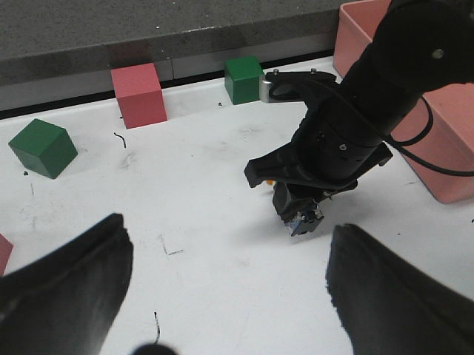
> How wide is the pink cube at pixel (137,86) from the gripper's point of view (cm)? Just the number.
5.6
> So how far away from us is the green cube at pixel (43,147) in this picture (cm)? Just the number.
42.7
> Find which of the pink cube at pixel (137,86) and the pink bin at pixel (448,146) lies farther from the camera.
pink cube
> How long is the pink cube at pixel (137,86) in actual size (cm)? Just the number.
8.1
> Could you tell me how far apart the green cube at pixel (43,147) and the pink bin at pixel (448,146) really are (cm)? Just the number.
46.0
